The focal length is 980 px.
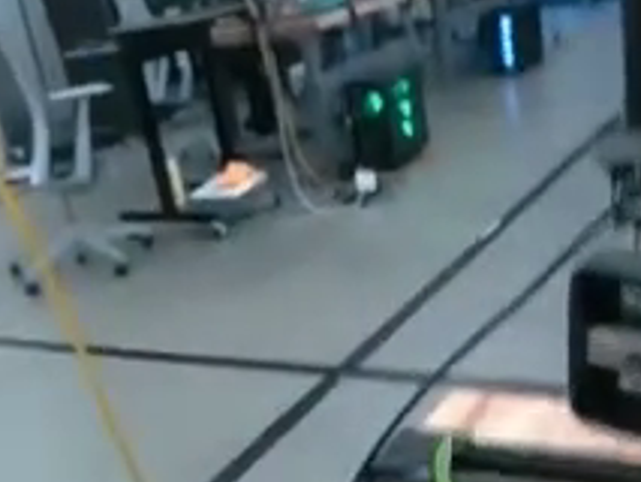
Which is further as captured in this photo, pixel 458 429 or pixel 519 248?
pixel 519 248

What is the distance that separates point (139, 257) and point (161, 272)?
27.3cm

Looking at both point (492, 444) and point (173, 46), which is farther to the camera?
point (173, 46)

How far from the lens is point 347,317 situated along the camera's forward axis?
3.300m

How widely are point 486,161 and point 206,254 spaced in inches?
59.26

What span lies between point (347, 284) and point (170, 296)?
2.344ft

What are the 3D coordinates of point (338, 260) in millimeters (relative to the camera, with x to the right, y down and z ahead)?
(71, 84, 3857)

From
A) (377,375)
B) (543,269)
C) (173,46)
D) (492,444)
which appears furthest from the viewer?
(173,46)

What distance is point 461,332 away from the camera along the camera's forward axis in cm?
304.1

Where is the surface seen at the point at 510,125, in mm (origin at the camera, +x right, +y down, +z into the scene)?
(1011, -605, 5289)

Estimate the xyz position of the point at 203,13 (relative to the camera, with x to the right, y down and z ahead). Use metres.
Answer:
(-0.511, -0.978, 4.415)

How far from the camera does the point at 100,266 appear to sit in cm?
433.3

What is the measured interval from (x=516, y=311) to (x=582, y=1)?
10.713 ft

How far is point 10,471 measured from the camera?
2678mm

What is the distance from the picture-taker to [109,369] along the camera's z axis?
127.39 inches

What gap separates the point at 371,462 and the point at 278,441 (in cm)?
193.4

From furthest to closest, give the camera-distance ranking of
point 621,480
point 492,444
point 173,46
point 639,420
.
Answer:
point 173,46
point 492,444
point 621,480
point 639,420

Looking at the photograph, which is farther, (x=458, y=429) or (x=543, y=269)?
(x=543, y=269)

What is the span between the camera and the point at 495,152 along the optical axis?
4939mm

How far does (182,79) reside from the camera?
478.9cm

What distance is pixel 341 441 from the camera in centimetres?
255.0

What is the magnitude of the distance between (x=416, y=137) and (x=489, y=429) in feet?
14.151

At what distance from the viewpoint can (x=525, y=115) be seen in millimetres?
5376
